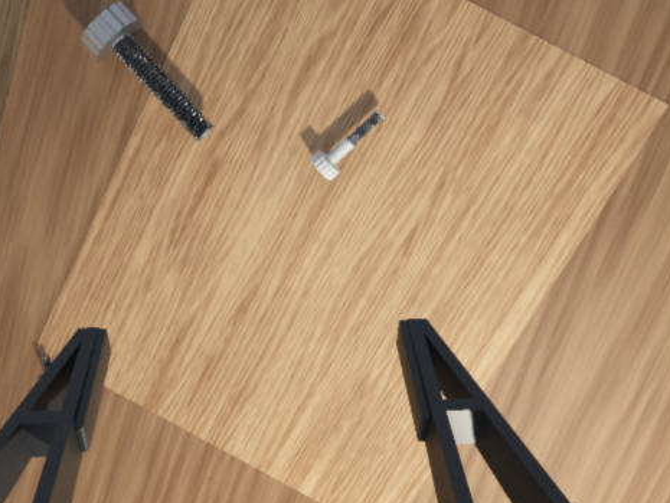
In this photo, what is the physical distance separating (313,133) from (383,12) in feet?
0.278

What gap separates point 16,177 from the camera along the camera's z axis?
0.469m

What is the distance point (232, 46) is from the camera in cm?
43.6

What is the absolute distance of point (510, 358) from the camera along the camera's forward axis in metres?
0.479

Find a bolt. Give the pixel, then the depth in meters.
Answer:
(343, 147), 0.435 meters

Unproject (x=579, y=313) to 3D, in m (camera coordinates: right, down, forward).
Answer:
(0.154, 0.038, 0.468)

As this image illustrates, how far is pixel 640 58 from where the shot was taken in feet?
1.394

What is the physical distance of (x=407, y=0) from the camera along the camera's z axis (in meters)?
0.423

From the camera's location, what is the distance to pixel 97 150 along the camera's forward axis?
0.460m

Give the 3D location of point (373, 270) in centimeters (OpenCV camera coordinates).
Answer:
(2.5, 1.1, 46.9)

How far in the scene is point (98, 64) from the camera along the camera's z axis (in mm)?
445

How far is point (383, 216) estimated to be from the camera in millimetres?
459
